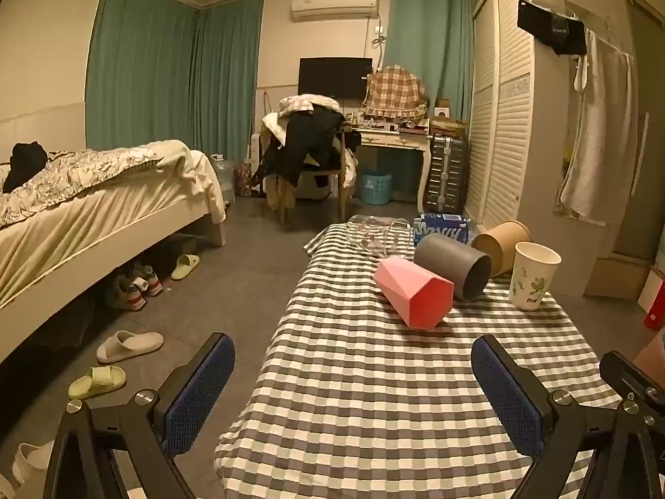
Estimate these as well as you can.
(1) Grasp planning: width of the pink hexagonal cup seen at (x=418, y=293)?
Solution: 5.8 cm
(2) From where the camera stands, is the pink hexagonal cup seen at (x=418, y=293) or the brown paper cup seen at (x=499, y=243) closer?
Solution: the pink hexagonal cup
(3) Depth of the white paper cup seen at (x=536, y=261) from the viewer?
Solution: 31.8 cm
